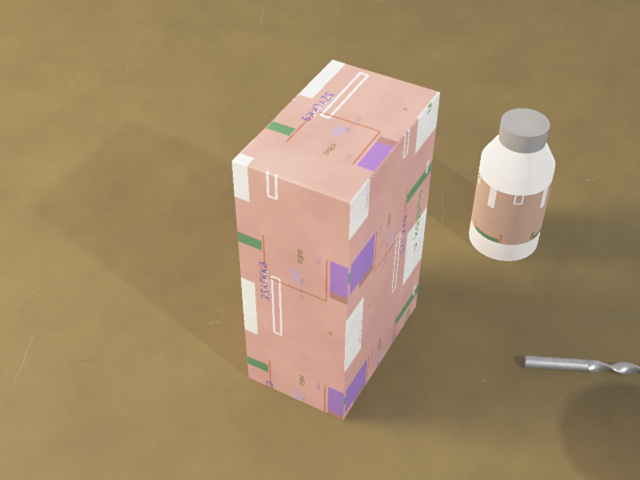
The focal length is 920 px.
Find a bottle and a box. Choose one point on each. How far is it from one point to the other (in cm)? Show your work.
Bottle: at (513, 187), depth ≈ 58.0 cm
Box: at (333, 231), depth ≈ 43.2 cm
Difference in the image plane ≈ 11.9 cm
Depth difference = 58.0 − 43.2 = 14.8 cm
Straight-line distance = √(difference in the image plane² + depth difference²) = √(11.9² + 14.8²) = 19.0 cm
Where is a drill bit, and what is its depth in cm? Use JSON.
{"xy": [577, 365], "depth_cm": 55.0}
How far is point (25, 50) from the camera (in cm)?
81.4
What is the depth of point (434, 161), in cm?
70.2
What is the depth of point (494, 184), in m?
0.586
